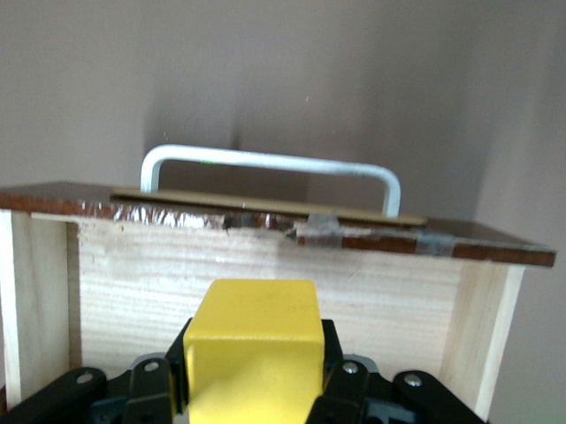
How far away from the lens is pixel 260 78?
1.119 feet

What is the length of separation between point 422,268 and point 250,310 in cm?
17.4

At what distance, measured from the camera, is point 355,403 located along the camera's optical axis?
3.64 inches

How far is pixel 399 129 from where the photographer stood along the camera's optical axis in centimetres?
34.8

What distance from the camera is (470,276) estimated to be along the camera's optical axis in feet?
0.820

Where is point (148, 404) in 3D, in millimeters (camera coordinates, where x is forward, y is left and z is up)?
(91, 37, -52)

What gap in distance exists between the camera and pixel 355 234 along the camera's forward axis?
190 mm

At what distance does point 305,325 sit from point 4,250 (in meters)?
0.202

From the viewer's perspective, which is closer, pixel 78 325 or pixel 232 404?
pixel 232 404

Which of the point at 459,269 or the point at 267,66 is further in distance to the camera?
the point at 267,66

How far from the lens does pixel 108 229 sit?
26.0 centimetres

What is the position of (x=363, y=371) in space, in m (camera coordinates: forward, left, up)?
(0.111, -0.025, -0.052)

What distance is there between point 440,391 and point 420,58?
0.318m

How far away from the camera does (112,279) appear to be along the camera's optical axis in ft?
0.884

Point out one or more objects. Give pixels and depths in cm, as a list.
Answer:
- cube [254,348]: 11.9 cm
- handle [271,162]: 21.9 cm

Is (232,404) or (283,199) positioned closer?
(232,404)

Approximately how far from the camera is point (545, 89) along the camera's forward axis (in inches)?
13.08

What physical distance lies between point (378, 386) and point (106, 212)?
0.162 meters
